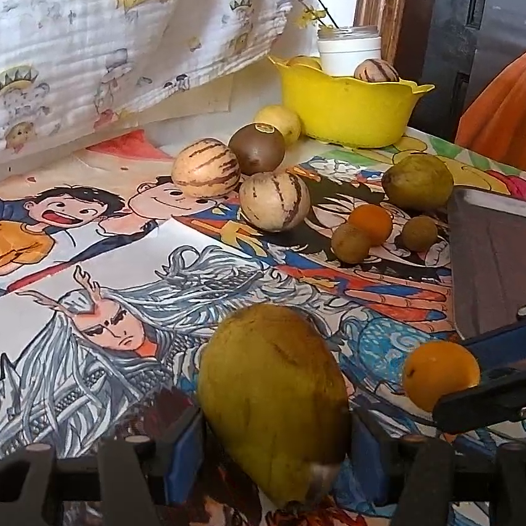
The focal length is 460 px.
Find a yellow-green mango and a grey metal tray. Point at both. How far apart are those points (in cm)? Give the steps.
Yellow-green mango: at (275, 399), depth ≈ 13.8 cm
Grey metal tray: at (513, 263), depth ≈ 34.0 cm
Difference in the image plane ≈ 20.6 cm
Depth difference = 34.0 - 13.8 = 20.2 cm
Total distance = √(difference in the image plane² + depth difference²) = √(20.6² + 20.2²) = 28.9 cm
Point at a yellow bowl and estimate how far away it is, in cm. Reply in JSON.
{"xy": [349, 112], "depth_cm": 50.4}
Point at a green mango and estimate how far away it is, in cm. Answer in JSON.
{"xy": [417, 181], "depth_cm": 38.2}
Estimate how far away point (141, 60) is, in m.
0.356
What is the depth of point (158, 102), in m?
0.415
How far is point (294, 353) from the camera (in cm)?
14.5
